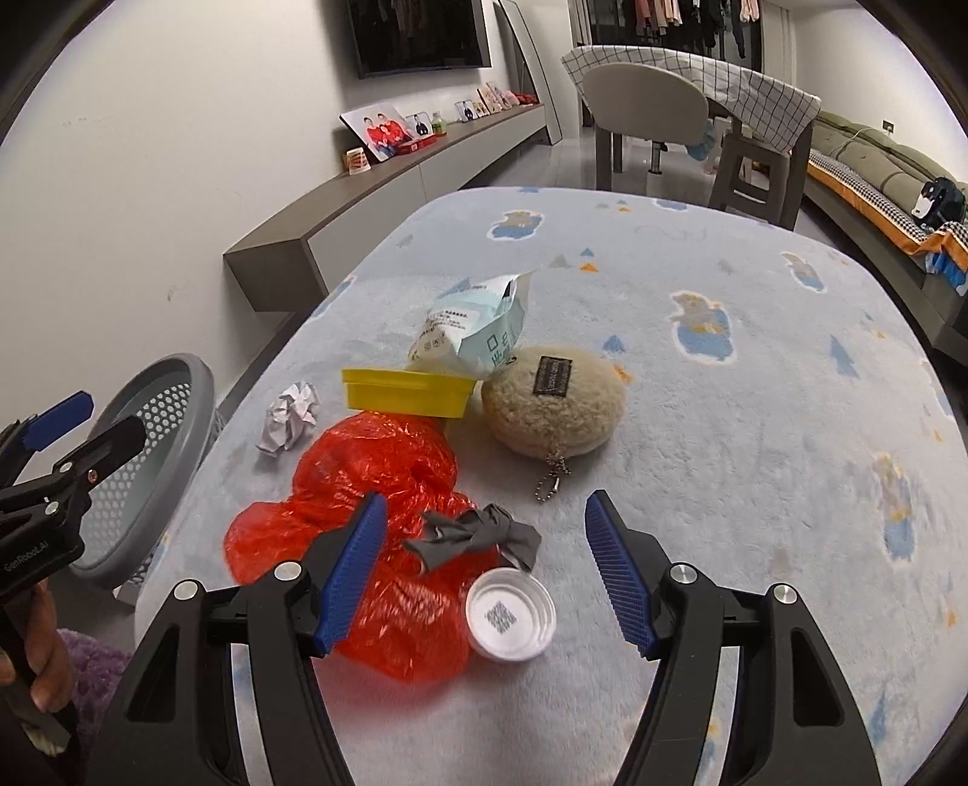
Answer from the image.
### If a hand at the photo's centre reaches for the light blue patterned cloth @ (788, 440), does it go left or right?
right

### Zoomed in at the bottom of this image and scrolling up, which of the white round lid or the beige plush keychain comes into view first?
the white round lid

